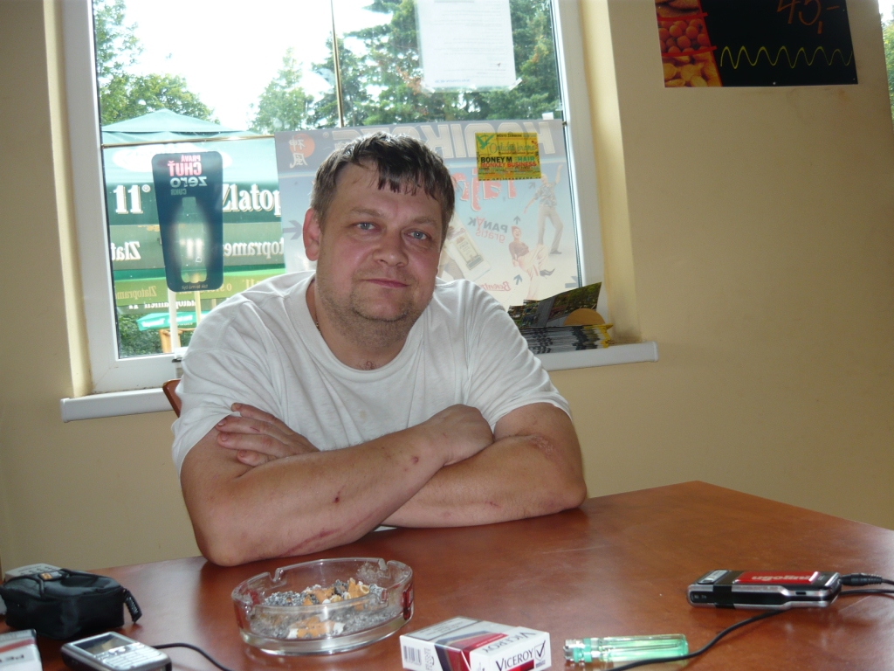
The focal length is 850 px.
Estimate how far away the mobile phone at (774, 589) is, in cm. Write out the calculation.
Edge pixels: (687, 587), (842, 590)
Actual span across the view ~ 12.5 cm
Span in the image = sqrt((842 - 687)**2 + (590 - 587)**2) = 155 px
Distance = focal length * actual span / span in the image = 850 * 12.5 / 155 = 68.5 cm
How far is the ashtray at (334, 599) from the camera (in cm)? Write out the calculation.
Edge pixels: (235, 614), (413, 594)
Actual span across the view ~ 15.0 cm
Span in the image = sqrt((413 - 235)**2 + (614 - 594)**2) = 179 px
Distance = focal length * actual span / span in the image = 850 * 15.0 / 179 = 71.2 cm
